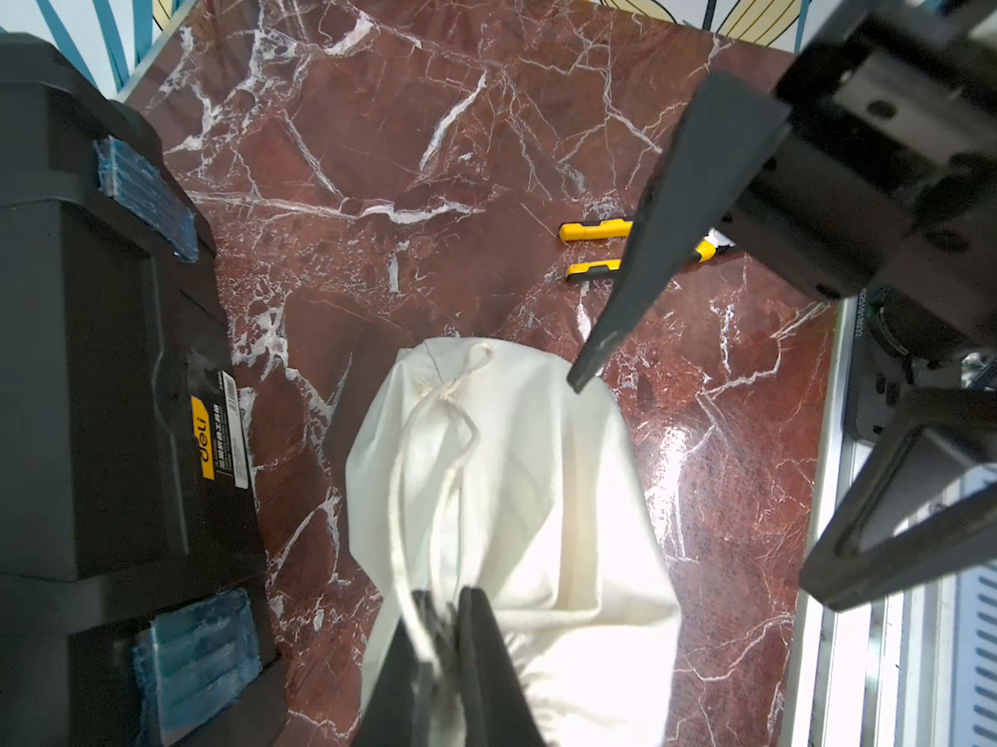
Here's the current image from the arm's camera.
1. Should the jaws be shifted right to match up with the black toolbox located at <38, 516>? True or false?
False.
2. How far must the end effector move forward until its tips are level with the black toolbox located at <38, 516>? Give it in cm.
Approximately 5.7 centimeters.
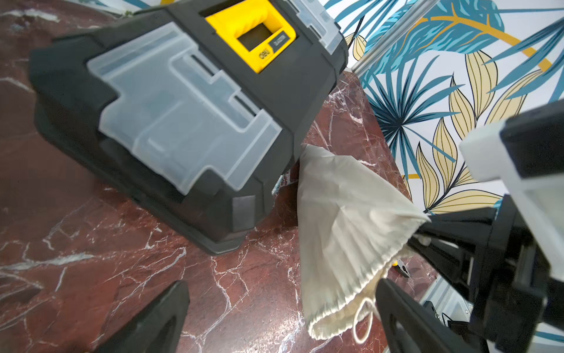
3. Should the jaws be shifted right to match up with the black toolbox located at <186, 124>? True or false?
False.
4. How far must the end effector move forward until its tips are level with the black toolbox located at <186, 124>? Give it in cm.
Approximately 8.8 centimeters.
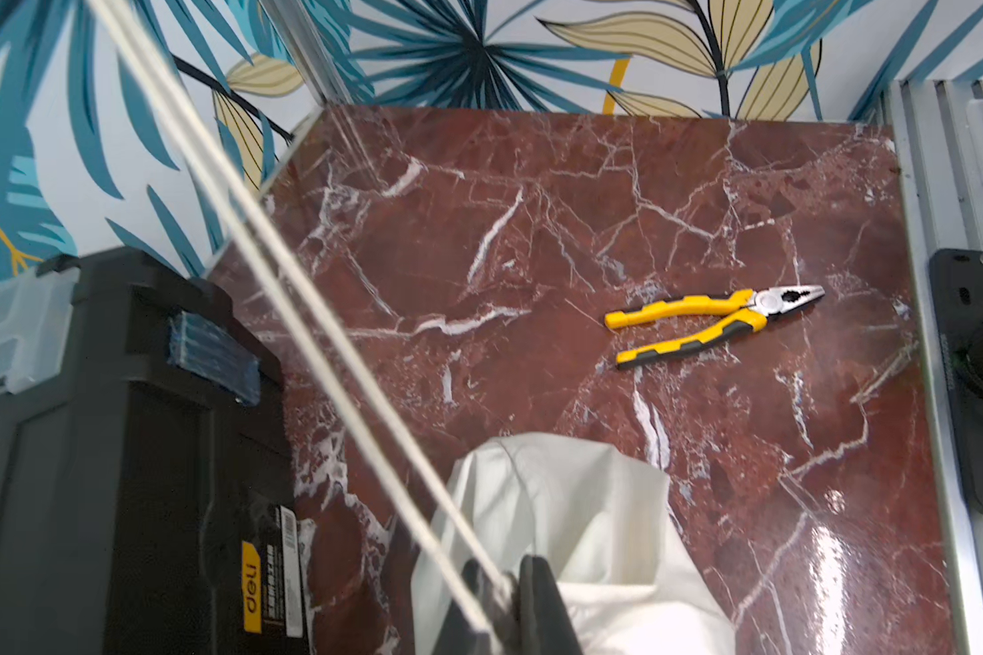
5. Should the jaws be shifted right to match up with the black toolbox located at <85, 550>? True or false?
False.
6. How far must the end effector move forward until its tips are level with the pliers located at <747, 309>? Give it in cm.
Approximately 27.4 centimeters.
